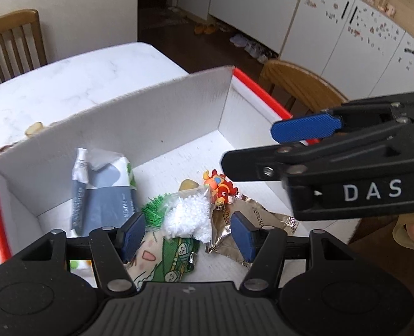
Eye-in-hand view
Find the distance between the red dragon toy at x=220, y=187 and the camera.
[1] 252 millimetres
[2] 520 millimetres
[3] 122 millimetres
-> 1
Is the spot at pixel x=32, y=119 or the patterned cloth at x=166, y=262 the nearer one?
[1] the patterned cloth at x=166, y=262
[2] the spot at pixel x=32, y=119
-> 1
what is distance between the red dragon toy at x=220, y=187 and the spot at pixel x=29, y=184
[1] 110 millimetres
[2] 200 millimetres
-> 2
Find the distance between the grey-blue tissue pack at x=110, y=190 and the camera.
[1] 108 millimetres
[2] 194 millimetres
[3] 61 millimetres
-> 2
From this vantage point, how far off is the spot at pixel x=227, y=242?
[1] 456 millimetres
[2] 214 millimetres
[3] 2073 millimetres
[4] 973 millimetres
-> 2
